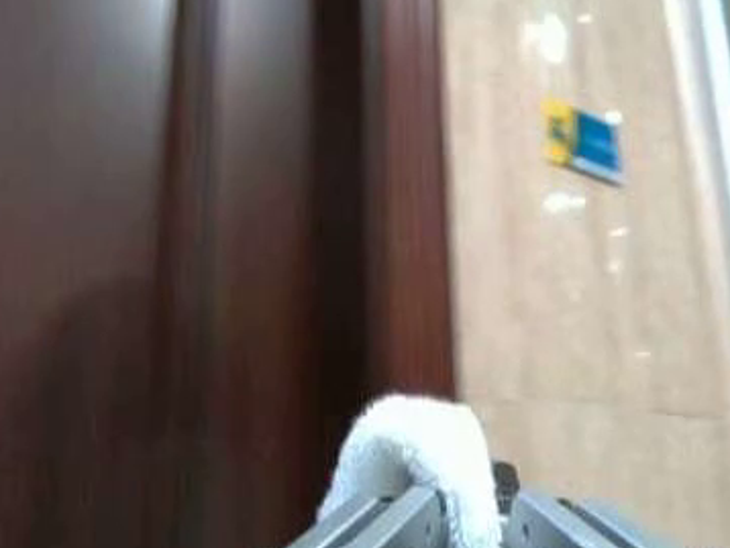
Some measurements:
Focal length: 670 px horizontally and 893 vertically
[INFO] deeper object, point column 496, row 80 vs point column 421, row 265: point column 496, row 80
[INFO] camera range to point column 249, row 522: 0.577 meters
[INFO] point column 472, row 373 depth (from camera): 0.615 meters
[INFO] point column 406, row 76 camera range: 0.641 meters
[INFO] direct distance point column 421, row 265–point column 249, row 522: 0.220 meters
